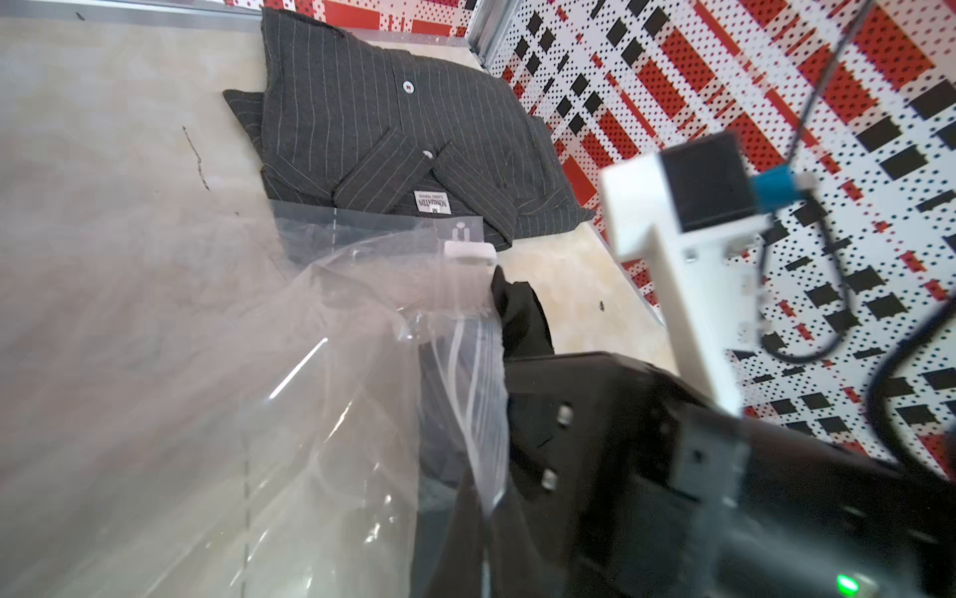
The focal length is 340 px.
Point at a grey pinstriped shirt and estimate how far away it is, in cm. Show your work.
Location: (370, 125)
Endpoints: (230, 89), (574, 197)
Apparent size = √((574 - 230)² + (197 - 89)²) = 361 px
Physical size ≈ 33.3 cm
Distance from the camera = focal length × physical size / apparent size = 340 × 33.3 / 361 = 31.4 cm
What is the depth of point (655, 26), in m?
0.381
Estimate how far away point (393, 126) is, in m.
0.324
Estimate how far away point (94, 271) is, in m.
0.188
